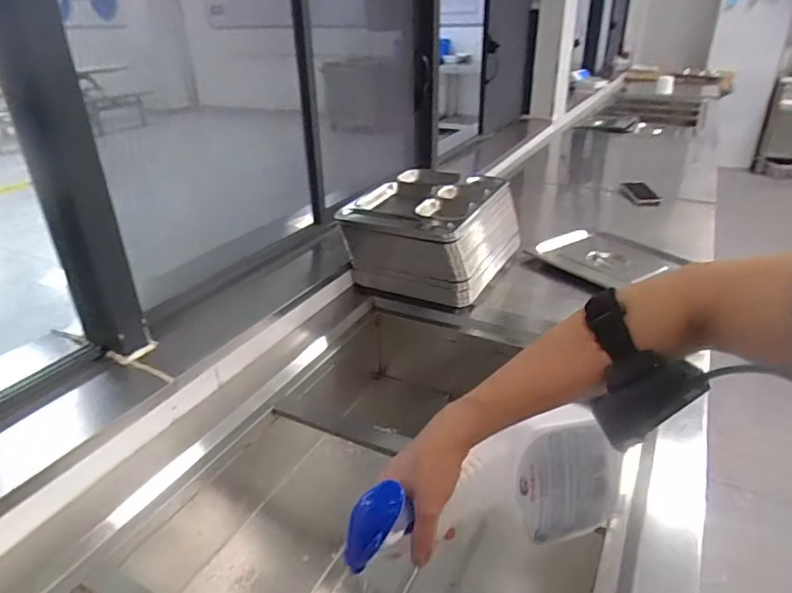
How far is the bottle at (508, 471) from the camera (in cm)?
50.1
